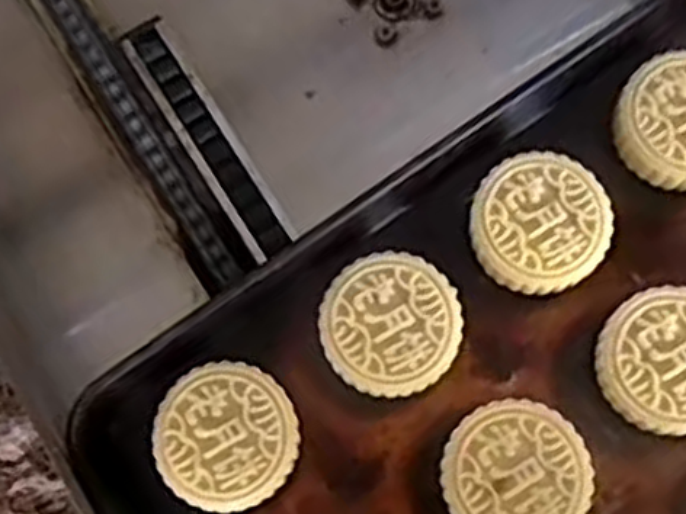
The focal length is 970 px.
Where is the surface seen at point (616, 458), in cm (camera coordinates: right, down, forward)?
(13.8, 10.2, 49.2)

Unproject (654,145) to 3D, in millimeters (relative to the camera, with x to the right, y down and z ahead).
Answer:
(163, -58, 511)

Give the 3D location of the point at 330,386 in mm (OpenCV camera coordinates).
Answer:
(-6, 67, 502)

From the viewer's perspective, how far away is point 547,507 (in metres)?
0.47

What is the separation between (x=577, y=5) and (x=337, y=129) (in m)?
0.17

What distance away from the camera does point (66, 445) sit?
0.48 metres

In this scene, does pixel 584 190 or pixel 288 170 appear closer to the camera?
pixel 584 190

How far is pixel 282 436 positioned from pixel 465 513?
3.79 inches

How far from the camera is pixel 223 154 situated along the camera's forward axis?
0.55 meters

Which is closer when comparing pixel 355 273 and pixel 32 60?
pixel 355 273

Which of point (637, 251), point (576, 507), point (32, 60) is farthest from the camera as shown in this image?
point (32, 60)

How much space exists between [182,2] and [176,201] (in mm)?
133

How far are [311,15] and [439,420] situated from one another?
26.0 cm

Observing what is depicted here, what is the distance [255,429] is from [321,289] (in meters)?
0.08

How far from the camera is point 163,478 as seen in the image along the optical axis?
1.573 feet

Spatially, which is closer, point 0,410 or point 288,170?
point 0,410

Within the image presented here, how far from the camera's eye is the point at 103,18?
593 mm

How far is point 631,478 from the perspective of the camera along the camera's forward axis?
48.7 centimetres

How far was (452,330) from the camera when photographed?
1.602 feet

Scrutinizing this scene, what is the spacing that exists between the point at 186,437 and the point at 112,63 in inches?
8.95

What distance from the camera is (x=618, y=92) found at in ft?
1.75

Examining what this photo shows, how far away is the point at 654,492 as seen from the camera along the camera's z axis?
0.48 meters

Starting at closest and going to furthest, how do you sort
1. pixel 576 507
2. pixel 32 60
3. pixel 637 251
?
pixel 576 507, pixel 637 251, pixel 32 60
